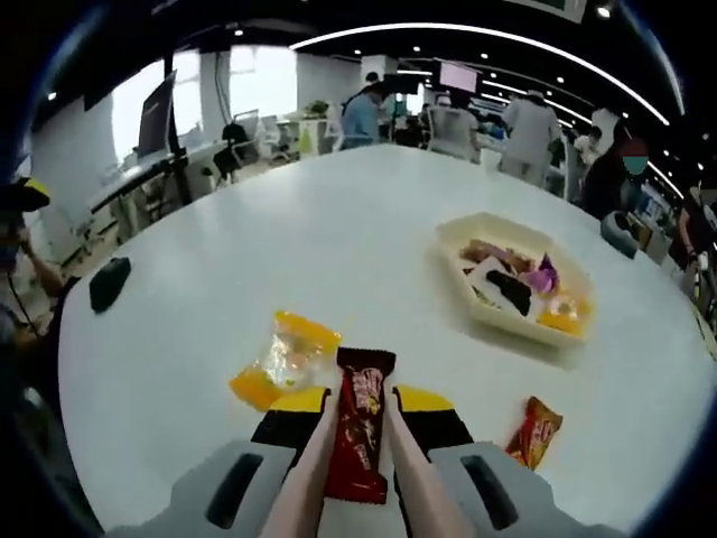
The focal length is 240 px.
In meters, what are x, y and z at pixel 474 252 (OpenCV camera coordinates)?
(0.124, -0.027, 0.241)

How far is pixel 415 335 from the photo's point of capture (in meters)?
0.18

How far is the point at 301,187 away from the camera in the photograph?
42.2cm

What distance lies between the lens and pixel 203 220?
32.4 cm

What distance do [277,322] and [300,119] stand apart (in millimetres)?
4208

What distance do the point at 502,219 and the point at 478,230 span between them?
4.6 cm

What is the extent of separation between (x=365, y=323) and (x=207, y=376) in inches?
5.19

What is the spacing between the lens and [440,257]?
26.0cm

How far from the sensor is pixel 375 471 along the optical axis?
3.56 inches

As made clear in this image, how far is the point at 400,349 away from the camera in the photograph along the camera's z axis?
16.8 centimetres

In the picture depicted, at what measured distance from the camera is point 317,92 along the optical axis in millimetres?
4130

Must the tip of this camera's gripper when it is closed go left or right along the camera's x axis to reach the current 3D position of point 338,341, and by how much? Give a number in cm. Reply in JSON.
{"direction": "left", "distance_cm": 2.8}

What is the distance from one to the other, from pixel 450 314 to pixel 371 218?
185 mm

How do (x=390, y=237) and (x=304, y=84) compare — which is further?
(x=304, y=84)

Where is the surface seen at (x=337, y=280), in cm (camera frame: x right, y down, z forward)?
(-2.3, 0.4, 22.2)

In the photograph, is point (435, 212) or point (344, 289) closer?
point (344, 289)

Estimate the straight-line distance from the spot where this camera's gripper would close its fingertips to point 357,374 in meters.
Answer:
0.01

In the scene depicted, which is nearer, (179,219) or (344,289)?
(344,289)

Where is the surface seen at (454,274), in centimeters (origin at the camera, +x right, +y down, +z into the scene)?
(9.1, -0.3, 22.3)

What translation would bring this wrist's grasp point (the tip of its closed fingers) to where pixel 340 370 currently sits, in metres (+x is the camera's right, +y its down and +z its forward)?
(-0.027, 0.008, 0.023)

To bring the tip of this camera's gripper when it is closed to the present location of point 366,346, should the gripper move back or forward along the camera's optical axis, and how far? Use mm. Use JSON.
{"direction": "forward", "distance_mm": 41}

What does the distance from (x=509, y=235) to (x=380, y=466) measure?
30.5 centimetres

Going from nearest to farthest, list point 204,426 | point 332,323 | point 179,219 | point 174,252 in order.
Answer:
point 204,426
point 332,323
point 174,252
point 179,219

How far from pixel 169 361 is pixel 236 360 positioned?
0.07 metres

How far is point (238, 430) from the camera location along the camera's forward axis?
0.364ft

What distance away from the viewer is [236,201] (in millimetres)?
378

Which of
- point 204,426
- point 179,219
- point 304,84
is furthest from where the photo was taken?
point 304,84
